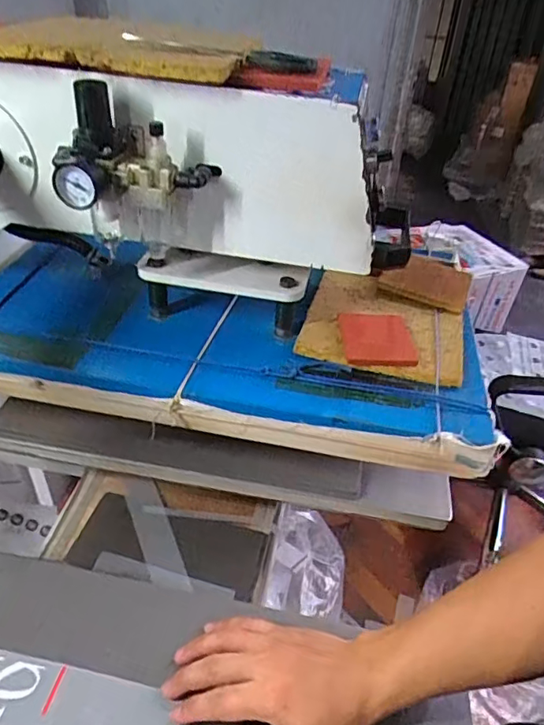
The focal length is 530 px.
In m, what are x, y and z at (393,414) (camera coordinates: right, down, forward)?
(0.123, 0.053, 0.535)

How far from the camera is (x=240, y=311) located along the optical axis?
25.45 inches

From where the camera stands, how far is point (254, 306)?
64.5 centimetres

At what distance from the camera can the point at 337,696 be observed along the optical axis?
1.295ft

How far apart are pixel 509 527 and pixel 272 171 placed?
1.65 metres

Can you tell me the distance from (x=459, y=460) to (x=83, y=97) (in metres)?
0.49

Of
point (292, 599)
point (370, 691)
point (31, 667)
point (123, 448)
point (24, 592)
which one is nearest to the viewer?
point (370, 691)

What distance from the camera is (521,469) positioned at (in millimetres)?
1251

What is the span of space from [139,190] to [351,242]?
218 mm

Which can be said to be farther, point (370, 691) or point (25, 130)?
point (25, 130)

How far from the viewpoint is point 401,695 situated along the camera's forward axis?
39.4 centimetres

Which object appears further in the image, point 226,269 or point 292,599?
point 292,599

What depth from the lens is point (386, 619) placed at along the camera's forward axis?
146.3 centimetres

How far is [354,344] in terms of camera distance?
601mm

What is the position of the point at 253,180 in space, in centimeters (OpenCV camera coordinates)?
(-1.8, -18.0, 52.1)

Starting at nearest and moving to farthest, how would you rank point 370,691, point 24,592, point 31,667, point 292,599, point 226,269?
point 370,691 < point 31,667 < point 24,592 < point 226,269 < point 292,599

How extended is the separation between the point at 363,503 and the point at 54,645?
0.35 metres

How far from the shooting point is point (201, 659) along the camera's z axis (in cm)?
42.9

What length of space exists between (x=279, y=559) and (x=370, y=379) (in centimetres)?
62.8

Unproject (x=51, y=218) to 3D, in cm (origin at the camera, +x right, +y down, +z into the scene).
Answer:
(-25.0, -16.3, 59.8)

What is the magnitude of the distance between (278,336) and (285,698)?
366 millimetres

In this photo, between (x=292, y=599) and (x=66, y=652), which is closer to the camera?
(x=66, y=652)

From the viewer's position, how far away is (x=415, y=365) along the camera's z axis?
58.0 cm
